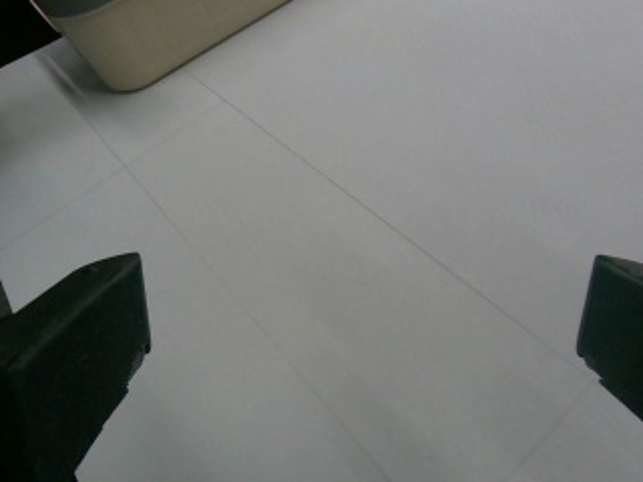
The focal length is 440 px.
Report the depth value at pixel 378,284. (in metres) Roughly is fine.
The camera is 0.23 metres from pixel 378,284.
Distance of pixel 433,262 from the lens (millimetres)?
233 millimetres.
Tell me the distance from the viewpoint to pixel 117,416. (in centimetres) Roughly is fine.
Approximately 21 centimetres.
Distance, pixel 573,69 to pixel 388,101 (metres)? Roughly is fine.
Around 0.13 metres, point to point.
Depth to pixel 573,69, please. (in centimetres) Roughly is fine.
I'd estimate 30 centimetres.
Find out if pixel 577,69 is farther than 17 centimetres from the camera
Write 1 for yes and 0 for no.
1
